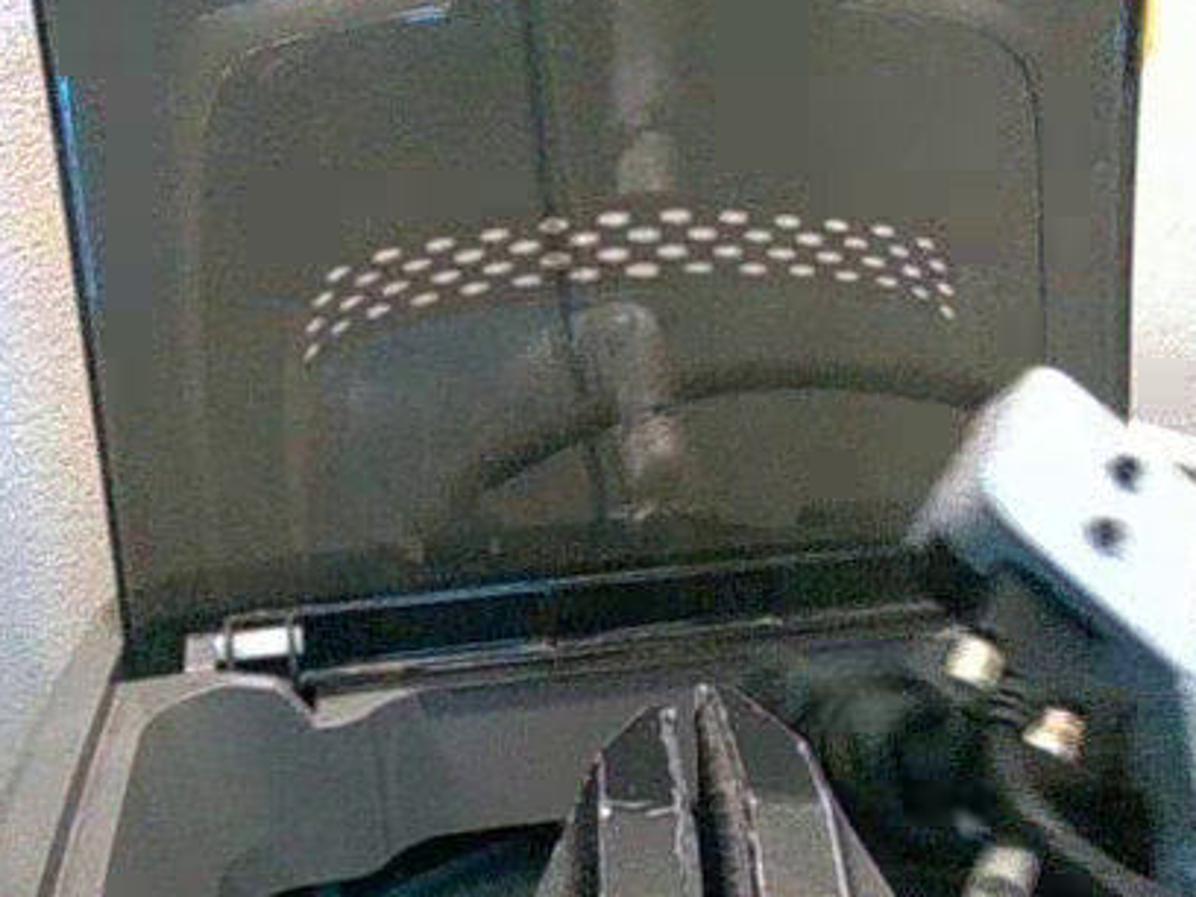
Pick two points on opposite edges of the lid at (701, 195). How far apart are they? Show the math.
Real size: about 42.9 cm
Endpoints: (80, 285), (1130, 133)
Apparent size = sqrt((1130 - 80)^2 + (285 - 133)^2) = 1061 px
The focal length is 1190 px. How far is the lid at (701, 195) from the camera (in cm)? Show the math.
Distance = focal length * real size / apparent size = 1190 * 42.9 / 1061 = 48.1 cm
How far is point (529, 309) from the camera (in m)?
0.47
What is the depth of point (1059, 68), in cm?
48.8
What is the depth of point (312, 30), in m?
0.42
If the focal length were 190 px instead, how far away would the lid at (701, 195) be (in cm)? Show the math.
Distance = focal length * real size / apparent size = 190 * 42.9 / 1061 = 7.7 cm
